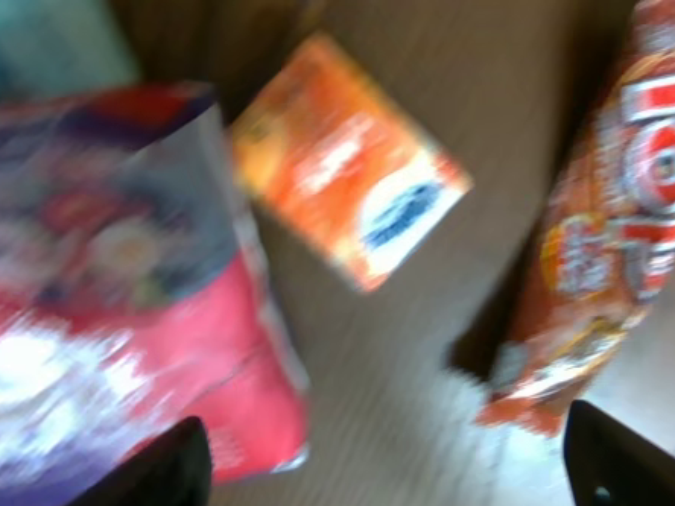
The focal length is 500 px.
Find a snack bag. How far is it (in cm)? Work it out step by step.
Pixel: (345, 172)
Edge pixels: (262, 91), (419, 241)
Size in pixels = sqrt((419 - 262)^2 + (241 - 91)^2) = 217 px
Actual size: about 7.3 cm
Distance = focal length * actual size / size in pixels = 500 * 7.3 / 217 = 16.8 cm
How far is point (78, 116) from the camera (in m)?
0.115
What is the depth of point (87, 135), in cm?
11.3
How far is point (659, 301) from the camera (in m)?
0.216
